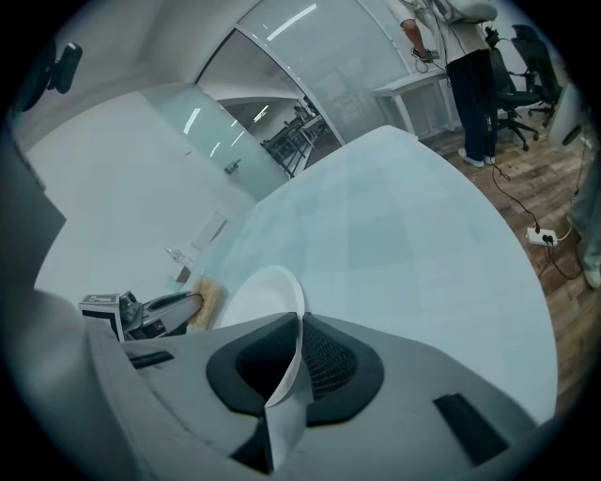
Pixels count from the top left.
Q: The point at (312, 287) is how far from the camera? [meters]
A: Estimated at 0.129m.
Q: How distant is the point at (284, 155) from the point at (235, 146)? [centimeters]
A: Close to 207.1cm.
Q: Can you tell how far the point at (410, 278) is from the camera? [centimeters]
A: It's roughly 8.0cm from the lens.
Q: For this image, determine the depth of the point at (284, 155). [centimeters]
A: It's 307.9cm away.
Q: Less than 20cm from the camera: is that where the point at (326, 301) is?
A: Yes.
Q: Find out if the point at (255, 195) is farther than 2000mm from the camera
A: No.
